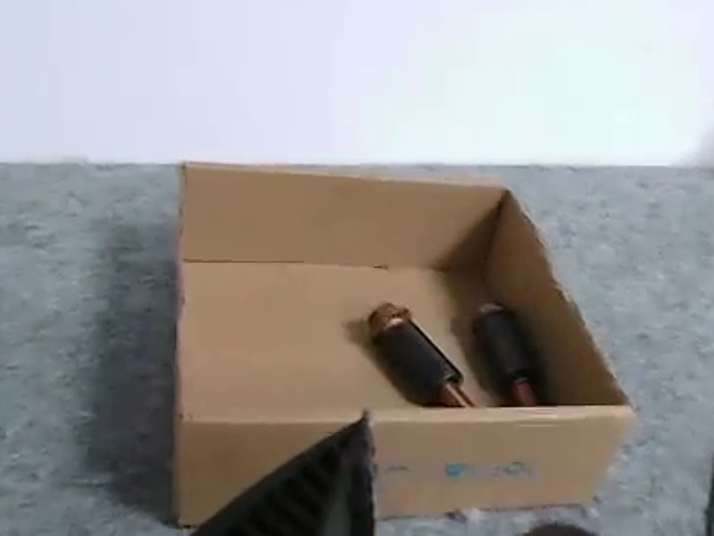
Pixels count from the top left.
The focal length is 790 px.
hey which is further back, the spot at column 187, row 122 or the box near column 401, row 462 the spot at column 187, row 122
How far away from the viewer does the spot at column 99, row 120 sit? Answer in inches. approximately 16.7 in
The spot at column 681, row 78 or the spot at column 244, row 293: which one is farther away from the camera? the spot at column 681, row 78
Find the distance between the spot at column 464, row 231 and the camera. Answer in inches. approximately 15.2 in
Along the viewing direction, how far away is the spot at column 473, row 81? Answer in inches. approximately 18.3 in
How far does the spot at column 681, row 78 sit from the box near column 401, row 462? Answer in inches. approximately 14.3 in
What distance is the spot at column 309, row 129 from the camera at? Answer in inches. approximately 18.0 in
